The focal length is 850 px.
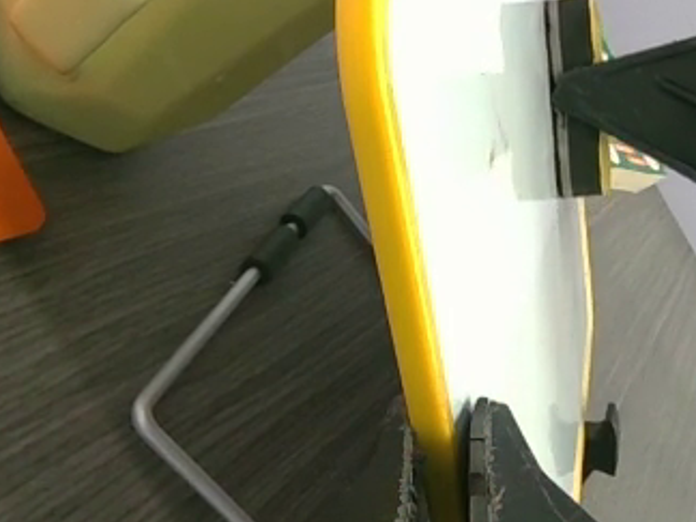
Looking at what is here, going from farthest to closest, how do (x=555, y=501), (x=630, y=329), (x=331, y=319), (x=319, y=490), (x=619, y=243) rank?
(x=619, y=243) → (x=630, y=329) → (x=331, y=319) → (x=319, y=490) → (x=555, y=501)

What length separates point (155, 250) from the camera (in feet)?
0.854

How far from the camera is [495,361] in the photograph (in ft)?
0.547

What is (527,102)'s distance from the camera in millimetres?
240

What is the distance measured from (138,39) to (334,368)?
0.131 meters

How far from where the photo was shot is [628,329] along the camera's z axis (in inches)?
20.65

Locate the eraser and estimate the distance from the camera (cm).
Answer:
[576,31], 29.5 cm

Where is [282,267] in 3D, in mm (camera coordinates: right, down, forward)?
(-22, 3, 298)

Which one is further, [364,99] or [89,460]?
[89,460]

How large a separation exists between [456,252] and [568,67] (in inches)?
7.09

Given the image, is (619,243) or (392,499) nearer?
(392,499)

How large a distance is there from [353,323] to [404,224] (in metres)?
0.201

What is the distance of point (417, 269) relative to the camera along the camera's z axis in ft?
0.387

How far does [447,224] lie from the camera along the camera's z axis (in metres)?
0.137

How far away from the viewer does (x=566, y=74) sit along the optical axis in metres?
0.292

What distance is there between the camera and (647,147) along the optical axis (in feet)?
0.927

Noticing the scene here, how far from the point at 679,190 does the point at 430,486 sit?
0.729m

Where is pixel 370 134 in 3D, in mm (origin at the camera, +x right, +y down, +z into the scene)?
(3, -16, 112)
